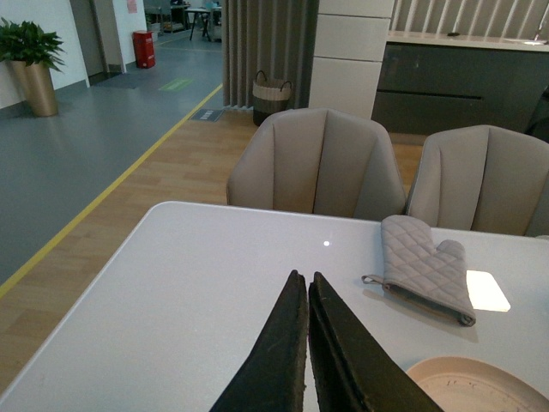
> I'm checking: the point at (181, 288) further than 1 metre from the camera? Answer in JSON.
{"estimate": false}
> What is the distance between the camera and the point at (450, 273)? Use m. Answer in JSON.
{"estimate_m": 0.605}
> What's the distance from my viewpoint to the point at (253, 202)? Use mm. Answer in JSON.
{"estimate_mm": 937}
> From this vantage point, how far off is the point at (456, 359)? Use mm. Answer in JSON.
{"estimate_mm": 453}
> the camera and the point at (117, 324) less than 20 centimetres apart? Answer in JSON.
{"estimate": false}
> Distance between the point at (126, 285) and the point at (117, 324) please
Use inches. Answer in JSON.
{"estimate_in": 3.5}
